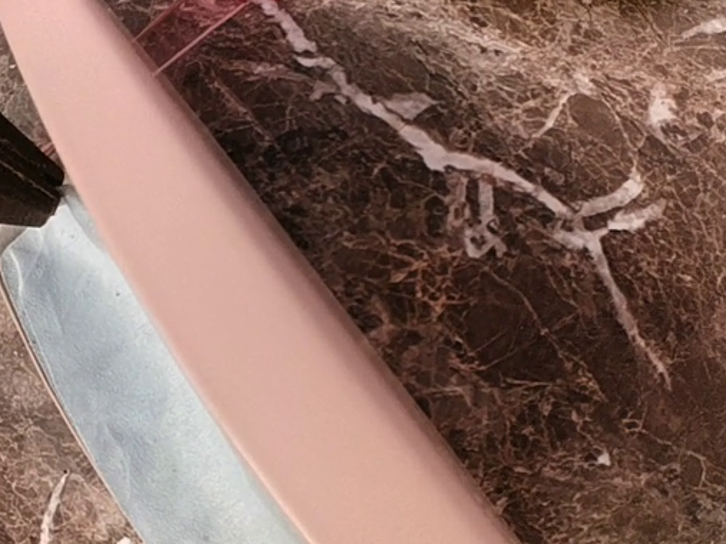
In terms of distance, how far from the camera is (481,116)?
128 millimetres

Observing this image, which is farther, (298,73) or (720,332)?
(298,73)

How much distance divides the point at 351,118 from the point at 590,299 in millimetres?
81

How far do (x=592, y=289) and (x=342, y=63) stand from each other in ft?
0.309

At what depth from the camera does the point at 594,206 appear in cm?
12.1

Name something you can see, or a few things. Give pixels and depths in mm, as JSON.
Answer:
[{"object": "lid", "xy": [259, 324], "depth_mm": 48}]

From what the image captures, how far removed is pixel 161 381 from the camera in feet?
0.402

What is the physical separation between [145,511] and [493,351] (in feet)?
0.345

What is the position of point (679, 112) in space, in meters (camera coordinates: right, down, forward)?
(0.093, -0.048, 0.120)

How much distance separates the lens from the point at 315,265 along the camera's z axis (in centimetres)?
13.0

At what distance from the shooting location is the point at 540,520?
11.3 cm

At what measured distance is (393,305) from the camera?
12.6 centimetres

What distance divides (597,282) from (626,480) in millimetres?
54

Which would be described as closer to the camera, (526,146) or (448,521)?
(448,521)

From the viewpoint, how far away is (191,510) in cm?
11.4

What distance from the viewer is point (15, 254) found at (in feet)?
0.446

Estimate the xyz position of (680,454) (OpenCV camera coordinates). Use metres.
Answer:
(0.088, 0.049, 0.109)

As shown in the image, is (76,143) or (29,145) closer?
(76,143)
